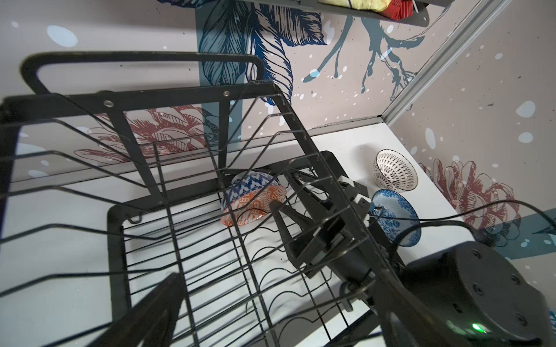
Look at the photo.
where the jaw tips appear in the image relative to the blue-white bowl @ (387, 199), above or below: below
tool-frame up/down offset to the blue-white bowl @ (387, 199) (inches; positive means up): -6.9
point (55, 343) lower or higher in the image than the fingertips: lower
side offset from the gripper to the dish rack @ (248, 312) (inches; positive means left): 1.7
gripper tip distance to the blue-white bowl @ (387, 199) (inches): 17.6
